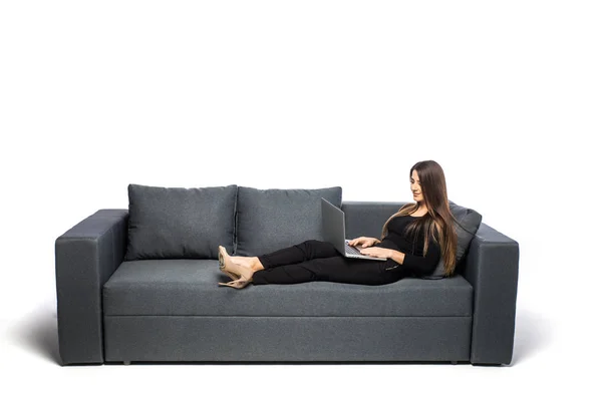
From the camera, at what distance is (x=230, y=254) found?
18.0ft

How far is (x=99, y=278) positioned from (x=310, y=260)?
3.73 ft

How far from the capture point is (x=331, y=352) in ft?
15.5

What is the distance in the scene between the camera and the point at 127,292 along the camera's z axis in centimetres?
468

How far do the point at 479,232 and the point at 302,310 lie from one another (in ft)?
3.55

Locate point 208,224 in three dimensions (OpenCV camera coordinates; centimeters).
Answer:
(-55, 14, 539)

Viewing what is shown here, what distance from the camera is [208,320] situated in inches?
185

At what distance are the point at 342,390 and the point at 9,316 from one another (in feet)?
7.48

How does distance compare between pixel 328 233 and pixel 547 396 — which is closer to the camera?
pixel 547 396

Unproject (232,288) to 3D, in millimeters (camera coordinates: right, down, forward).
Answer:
(-359, 458, 4715)

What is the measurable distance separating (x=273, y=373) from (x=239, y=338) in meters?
0.26

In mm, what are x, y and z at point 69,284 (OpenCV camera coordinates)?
(-1185, 429, 4633)

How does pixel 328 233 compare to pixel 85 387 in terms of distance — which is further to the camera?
pixel 328 233

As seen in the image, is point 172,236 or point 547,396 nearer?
point 547,396

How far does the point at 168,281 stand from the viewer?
4738 millimetres

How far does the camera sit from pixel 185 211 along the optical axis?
17.7ft

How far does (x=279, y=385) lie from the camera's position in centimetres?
445

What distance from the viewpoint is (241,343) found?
4.71 meters

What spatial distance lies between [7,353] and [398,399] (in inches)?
83.3

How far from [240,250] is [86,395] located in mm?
1494

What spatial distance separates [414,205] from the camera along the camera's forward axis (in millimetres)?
5199
